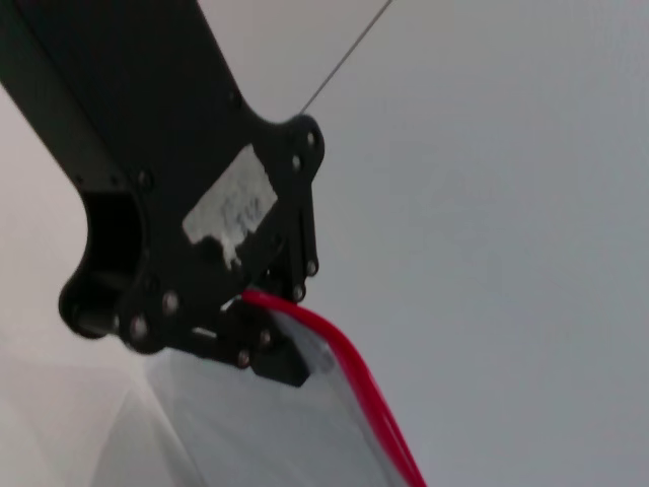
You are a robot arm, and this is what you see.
What's the 3D distance point (305, 141) to point (441, 291)? Report lengths in millimeters. Number only.
313

What's the distance from my viewpoint to point (586, 396)? Report lengths in millimeters. Number only.
385

Which is farther out, point (305, 141) or point (586, 66)?
point (586, 66)

Compute the depth of point (145, 119) in camera coordinates. Report lengths in millimeters. Number only.
148

How far back from the lens is point (387, 38)? Report lengths in millimeters. Number only.
575

Tell me the distance from the viewpoint to point (441, 291). Report lengths in millimeters. Number only.
480

